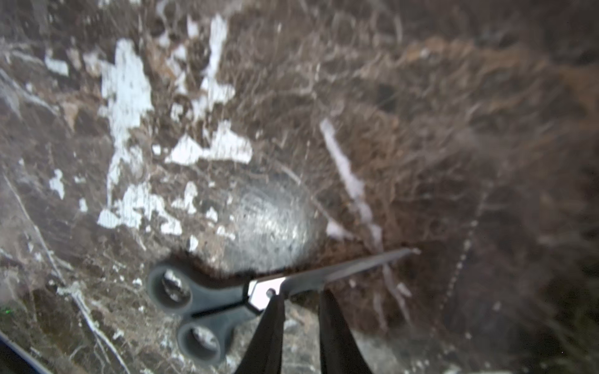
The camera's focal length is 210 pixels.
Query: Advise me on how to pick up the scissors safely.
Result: Grip the handles, avoiding the blades.
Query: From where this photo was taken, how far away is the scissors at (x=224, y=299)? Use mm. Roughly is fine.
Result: 111 mm.
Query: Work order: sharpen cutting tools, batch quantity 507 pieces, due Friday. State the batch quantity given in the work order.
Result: 507 pieces
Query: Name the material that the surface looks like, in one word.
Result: Marble
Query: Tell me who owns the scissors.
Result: The photo can't show who owns them, so I can't tell.
